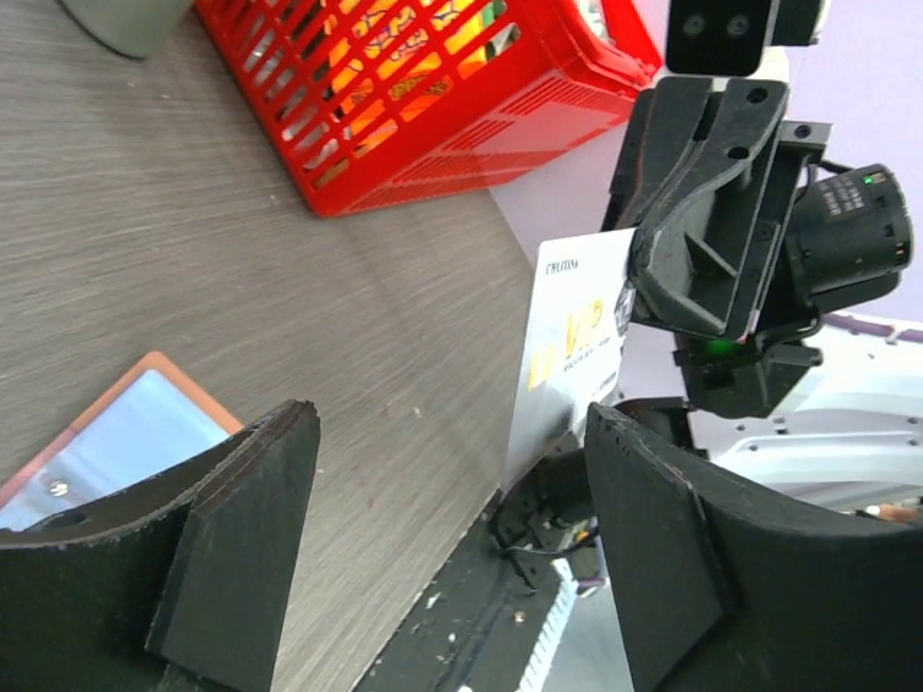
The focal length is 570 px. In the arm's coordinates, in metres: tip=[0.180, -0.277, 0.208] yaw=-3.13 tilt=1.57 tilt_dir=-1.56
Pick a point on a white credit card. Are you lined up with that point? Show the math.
White credit card: pixel (581, 303)
Spot straight below the gripper: (450, 418)
Offset right in the image ≈ 0.005 m
Offset up in the image ≈ 0.020 m
Image right, in the arm's axes = (cos(yaw), sin(yaw)) = (cos(-3.13), sin(-3.13)) = (-1.000, -0.012)
Image up, in the arm's axes = (-sin(yaw), cos(yaw)) = (0.012, -1.000)
Move = offset right * image right + offset up * image up = 0.005 * (-1.000, -0.012) + 0.020 * (0.012, -1.000) = (-0.005, -0.020) m
Goal = tip + move = (0.180, -0.277) + (-0.005, -0.020) = (0.175, -0.297) m
Distance to move = sqrt((-0.005)^2 + (-0.020)^2) = 0.021 m
Lined up (within 0.02 m)? 0.021 >= 0.02, so no
